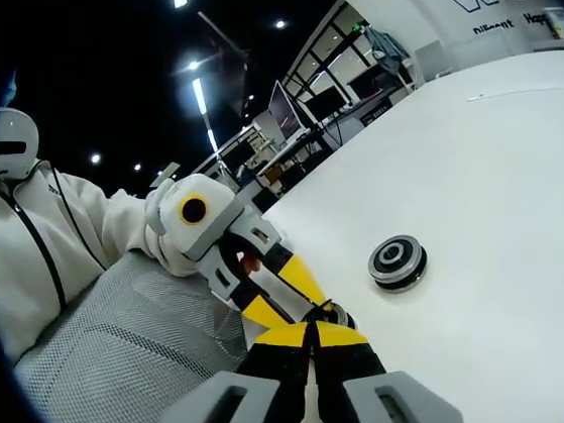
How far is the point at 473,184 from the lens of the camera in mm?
137

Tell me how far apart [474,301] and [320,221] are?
254 millimetres

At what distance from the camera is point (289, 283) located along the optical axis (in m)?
0.149

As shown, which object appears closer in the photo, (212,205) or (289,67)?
(212,205)

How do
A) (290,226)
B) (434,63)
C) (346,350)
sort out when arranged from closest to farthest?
(346,350), (290,226), (434,63)

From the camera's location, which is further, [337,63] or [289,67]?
[289,67]

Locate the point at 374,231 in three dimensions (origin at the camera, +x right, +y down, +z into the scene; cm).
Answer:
(9.4, 2.0, 20.3)

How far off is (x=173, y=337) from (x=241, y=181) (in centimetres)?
409.9

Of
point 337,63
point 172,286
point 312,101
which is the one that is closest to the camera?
point 172,286

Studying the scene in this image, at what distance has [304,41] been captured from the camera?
3252mm

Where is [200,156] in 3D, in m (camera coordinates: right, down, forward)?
(-2.227, -1.476, 5.376)

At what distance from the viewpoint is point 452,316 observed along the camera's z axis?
0.080 metres

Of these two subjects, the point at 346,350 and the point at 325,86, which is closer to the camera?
the point at 346,350

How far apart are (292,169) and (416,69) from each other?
2.620m

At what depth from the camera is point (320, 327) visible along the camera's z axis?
0.095m

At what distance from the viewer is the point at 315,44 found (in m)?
3.285

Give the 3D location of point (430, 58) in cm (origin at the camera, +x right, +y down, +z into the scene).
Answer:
(144.4, -162.3, 136.0)

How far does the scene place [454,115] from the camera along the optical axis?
0.892ft

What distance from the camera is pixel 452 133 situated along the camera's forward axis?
0.233m

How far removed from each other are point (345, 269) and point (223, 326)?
180 millimetres

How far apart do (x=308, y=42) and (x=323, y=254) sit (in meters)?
4.535

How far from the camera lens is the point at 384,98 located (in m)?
1.881

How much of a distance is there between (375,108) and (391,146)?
78.13 inches
